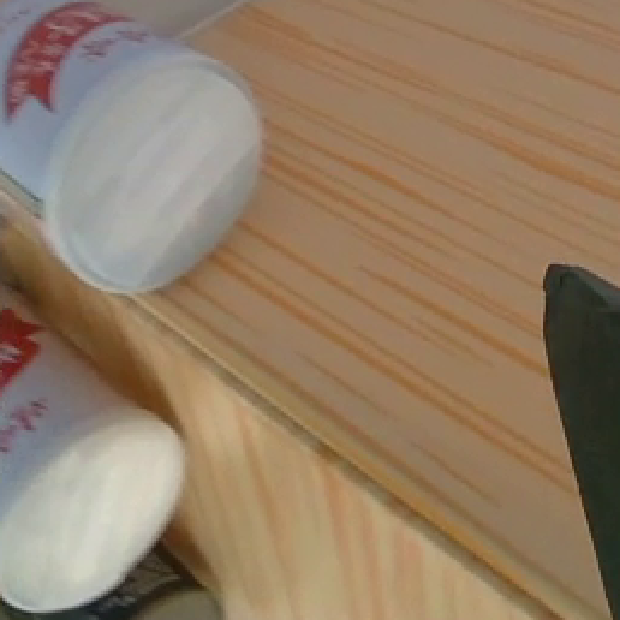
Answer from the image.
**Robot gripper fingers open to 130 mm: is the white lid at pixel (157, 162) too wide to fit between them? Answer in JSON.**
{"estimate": false}

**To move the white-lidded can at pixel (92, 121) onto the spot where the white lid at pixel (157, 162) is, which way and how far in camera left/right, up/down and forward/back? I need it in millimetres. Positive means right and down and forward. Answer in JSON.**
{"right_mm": 14, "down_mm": 9, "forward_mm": 14}

